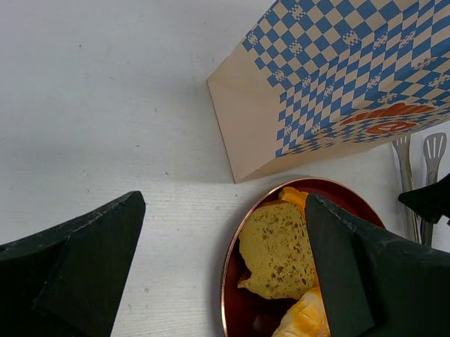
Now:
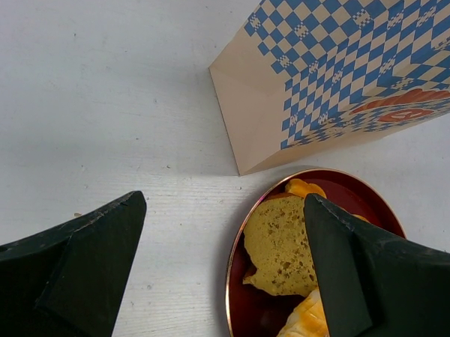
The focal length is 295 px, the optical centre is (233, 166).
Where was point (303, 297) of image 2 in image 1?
[295, 300]
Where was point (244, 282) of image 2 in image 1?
[238, 286]
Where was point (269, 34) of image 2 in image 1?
[266, 50]
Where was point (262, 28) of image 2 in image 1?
[259, 44]
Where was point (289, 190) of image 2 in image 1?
[283, 198]
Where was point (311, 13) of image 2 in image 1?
[305, 32]
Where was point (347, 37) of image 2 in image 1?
[337, 54]
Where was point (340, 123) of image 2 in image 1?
[331, 133]
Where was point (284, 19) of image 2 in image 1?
[280, 37]
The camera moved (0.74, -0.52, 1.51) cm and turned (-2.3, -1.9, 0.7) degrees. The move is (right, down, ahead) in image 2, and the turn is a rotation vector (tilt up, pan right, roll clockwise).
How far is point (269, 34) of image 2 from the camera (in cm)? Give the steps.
In image 1: (266, 50)
Lens distortion: small
Corrected for the turn = (266, 50) rotated by (2.3, 1.9, -0.7) degrees = (275, 35)
Parallax in x = 275 - 269 = 6 px, too small to triangulate
Depth ~ 27.3 cm
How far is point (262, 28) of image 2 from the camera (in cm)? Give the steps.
In image 1: (259, 44)
Lens distortion: small
Corrected for the turn = (259, 44) rotated by (2.3, 1.9, -0.7) degrees = (268, 29)
Parallax in x = 268 - 262 = 6 px, too small to triangulate
Depth ~ 27.7 cm
